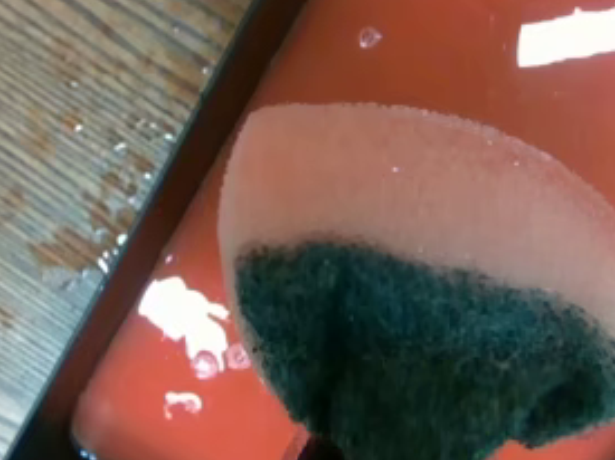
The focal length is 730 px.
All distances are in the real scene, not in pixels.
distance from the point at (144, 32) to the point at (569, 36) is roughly 13 cm
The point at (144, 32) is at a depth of 22 cm.
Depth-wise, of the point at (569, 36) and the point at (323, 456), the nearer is the point at (323, 456).
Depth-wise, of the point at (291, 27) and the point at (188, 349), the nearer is the point at (291, 27).
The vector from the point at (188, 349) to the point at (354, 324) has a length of 19 cm.
